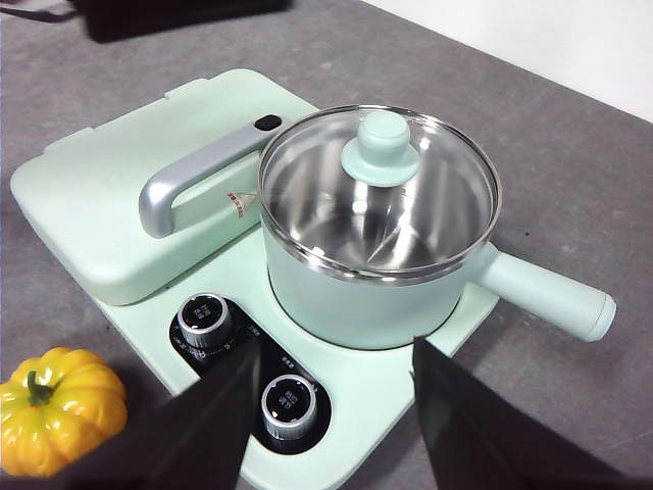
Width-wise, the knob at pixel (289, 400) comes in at 3 cm.
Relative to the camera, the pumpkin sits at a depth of 29 cm.
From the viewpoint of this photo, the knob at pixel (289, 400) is 28 cm away.
